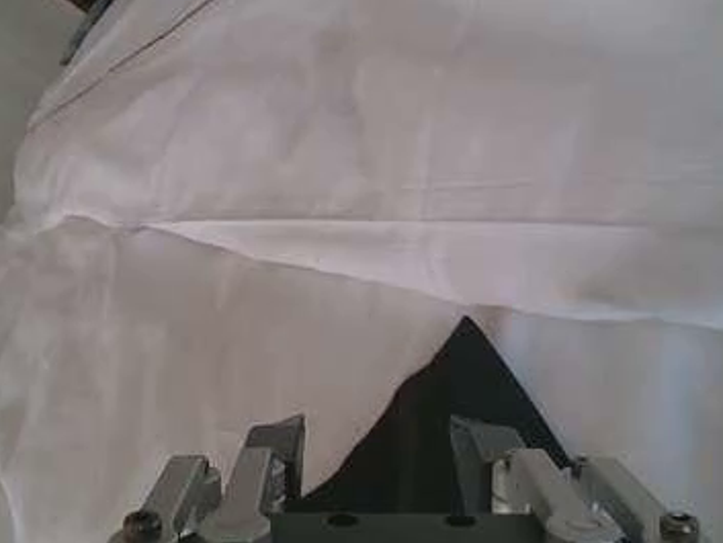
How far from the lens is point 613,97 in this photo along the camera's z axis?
234 mm

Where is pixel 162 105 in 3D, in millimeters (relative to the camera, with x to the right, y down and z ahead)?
(-154, -129, 618)

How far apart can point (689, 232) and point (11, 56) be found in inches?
136.44

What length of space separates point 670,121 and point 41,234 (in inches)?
39.14

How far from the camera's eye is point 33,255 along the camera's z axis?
3.380 ft

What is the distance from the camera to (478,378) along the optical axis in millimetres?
275

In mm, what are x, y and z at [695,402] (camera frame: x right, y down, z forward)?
(90, 35, 217)

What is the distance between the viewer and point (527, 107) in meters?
0.26

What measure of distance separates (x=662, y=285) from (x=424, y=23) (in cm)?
17.0

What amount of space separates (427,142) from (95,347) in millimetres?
373

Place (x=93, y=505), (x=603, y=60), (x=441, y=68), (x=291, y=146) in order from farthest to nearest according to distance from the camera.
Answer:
(x=93, y=505) → (x=291, y=146) → (x=441, y=68) → (x=603, y=60)

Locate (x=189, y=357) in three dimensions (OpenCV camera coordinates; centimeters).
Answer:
(-9.7, 4.9, 45.3)

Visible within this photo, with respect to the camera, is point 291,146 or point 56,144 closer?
point 291,146

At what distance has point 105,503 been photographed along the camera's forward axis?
1.475 feet

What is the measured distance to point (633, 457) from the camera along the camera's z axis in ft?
0.73

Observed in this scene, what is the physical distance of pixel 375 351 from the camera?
0.33 meters

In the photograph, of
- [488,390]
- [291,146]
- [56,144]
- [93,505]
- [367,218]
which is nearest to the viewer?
[488,390]

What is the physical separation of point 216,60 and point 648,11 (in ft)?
1.24

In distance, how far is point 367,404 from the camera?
12.44 inches

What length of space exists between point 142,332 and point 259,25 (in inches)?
8.52

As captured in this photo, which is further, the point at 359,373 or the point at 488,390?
the point at 359,373

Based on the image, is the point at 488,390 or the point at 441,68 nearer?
the point at 488,390

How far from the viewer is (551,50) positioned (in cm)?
26.1
